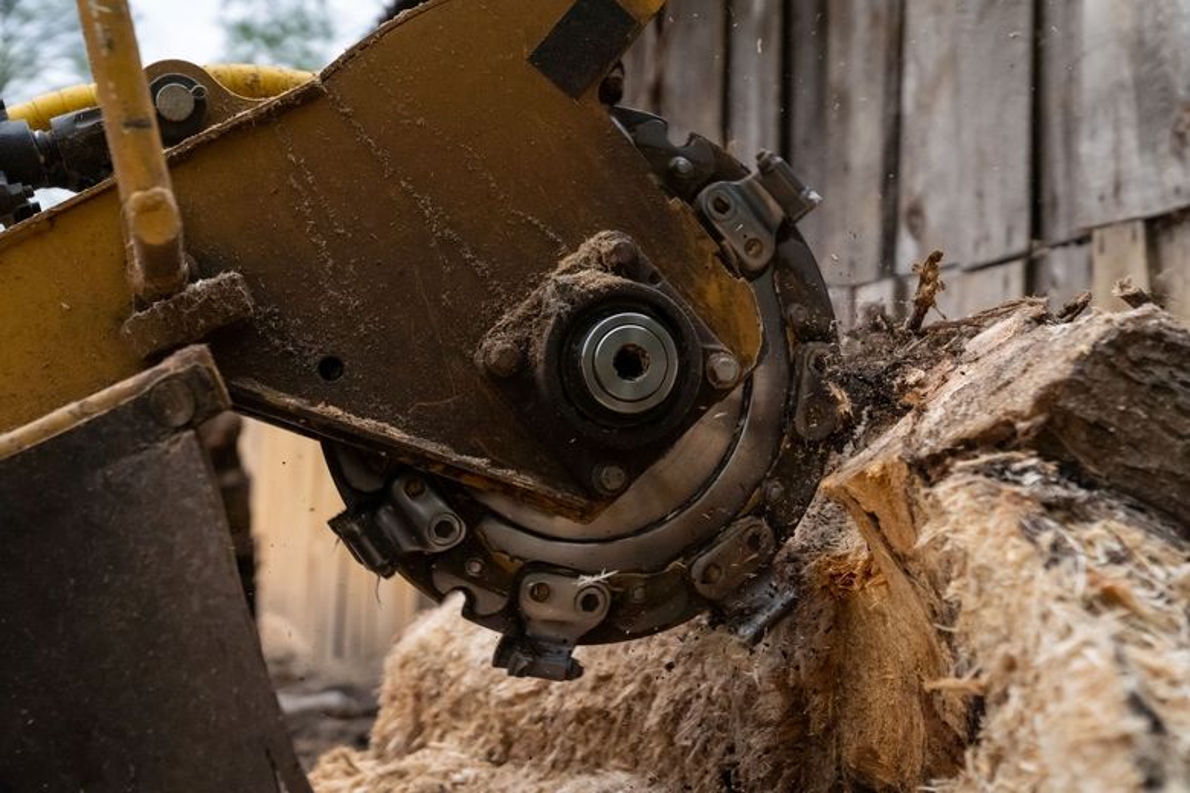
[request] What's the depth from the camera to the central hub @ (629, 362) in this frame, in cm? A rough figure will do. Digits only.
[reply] 153
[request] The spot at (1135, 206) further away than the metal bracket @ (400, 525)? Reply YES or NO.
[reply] YES
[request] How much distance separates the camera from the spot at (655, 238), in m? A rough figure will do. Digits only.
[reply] 1.62
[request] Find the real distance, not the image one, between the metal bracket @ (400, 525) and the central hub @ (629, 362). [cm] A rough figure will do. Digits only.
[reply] 24
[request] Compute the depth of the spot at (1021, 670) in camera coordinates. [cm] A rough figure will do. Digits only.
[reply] 128
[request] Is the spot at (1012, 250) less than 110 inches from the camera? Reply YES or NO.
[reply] YES
